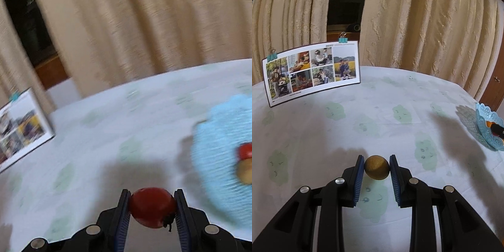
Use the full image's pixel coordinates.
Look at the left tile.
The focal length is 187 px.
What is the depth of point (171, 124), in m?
0.313
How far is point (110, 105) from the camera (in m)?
0.449
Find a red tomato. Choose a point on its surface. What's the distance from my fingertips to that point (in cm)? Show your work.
Where the fingertips would meet: at (152, 200), depth ≈ 12.9 cm
Red tomato: at (152, 206), depth ≈ 10.4 cm
Forward = object depth - fingertip depth = 10.4 - 12.9 = -2.5 cm
Right of the fingertips ≈ 0.0 cm
Down from the fingertips ≈ -0.3 cm
Straight-line distance = √(forward² + right² + down²) = √((-2.5)² + 0.0² + (-0.3)²) = 2.5 cm
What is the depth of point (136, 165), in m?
0.263
